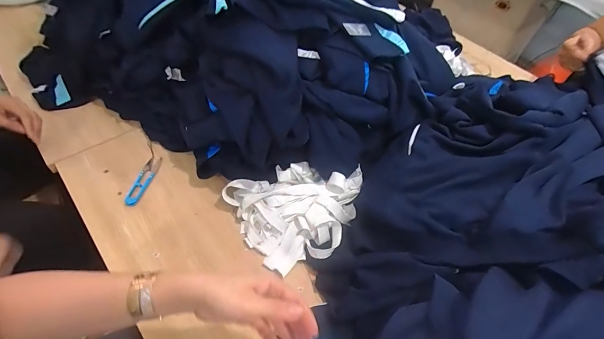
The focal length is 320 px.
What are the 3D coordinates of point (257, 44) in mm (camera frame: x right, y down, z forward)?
(-72, -203, 522)

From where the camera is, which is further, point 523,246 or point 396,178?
point 396,178

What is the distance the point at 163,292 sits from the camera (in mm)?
342

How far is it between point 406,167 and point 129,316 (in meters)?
0.471

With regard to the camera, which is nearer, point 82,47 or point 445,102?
point 445,102

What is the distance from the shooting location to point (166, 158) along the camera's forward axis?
2.198ft

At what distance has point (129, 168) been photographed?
2.099ft

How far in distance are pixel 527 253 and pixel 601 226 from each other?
8.5 centimetres

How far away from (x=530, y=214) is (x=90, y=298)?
548mm

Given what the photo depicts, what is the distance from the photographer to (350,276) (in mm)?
496

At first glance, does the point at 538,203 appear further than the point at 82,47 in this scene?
No

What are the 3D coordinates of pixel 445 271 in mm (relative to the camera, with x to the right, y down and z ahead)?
(207, 148, 467)

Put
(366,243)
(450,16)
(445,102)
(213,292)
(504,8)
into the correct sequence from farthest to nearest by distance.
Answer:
(450,16) → (504,8) → (445,102) → (366,243) → (213,292)

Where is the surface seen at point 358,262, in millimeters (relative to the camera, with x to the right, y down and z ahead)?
(89, 146, 507)

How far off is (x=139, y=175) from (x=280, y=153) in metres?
0.291

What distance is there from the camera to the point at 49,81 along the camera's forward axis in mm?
729

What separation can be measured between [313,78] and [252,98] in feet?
0.369

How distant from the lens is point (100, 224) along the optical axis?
22.63 inches

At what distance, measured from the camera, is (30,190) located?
67.4 cm

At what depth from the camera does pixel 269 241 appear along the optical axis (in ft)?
1.869

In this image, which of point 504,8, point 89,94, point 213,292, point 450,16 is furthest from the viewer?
point 450,16

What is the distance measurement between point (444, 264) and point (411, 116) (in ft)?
0.936

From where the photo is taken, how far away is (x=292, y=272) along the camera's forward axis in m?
0.541
